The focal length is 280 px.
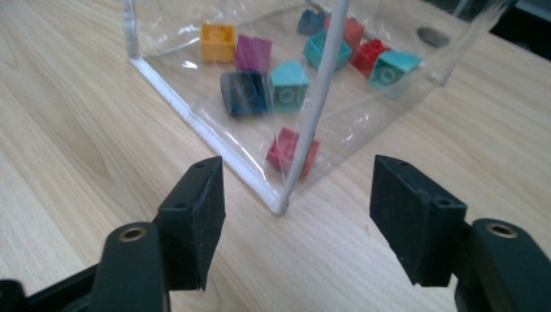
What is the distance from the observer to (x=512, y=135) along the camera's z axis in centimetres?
27.4

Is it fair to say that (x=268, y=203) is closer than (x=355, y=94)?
Yes

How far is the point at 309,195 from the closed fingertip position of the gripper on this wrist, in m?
0.099

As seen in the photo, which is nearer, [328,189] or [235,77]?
[328,189]

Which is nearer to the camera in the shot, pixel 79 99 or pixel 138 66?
pixel 79 99

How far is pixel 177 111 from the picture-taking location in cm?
23.0

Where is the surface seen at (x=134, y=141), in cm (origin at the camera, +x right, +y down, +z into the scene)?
(-10.6, -1.1, 21.3)

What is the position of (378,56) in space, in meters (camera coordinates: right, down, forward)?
(0.102, -0.098, 0.276)

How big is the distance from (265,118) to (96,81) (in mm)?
150

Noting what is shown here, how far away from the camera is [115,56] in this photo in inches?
10.38

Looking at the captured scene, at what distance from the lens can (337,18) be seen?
0.104m

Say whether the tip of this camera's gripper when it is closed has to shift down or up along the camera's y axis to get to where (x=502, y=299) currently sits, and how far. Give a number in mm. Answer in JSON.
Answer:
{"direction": "down", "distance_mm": 18}

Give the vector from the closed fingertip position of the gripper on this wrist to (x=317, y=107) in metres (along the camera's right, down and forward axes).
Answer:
(0.010, -0.028, 0.010)

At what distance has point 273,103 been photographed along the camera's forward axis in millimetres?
240

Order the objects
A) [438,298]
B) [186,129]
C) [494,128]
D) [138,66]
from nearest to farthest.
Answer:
[438,298]
[186,129]
[138,66]
[494,128]

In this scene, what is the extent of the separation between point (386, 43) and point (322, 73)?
0.881 feet

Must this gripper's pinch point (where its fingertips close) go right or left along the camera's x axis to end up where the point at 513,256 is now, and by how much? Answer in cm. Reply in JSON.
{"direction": "right", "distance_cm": 3.9}

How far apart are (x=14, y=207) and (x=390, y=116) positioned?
294mm

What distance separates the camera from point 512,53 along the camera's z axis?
1.193 ft

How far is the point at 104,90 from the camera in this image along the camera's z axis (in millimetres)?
238

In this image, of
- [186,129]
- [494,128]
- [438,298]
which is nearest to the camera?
[438,298]

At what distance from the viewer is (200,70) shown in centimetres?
26.7

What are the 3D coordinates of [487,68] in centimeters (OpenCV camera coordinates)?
(25.6, -10.6, 33.7)

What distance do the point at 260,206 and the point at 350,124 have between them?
0.115m

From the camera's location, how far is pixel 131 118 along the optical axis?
8.83 inches

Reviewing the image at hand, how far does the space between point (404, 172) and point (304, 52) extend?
0.239 meters

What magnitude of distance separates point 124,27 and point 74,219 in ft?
0.517
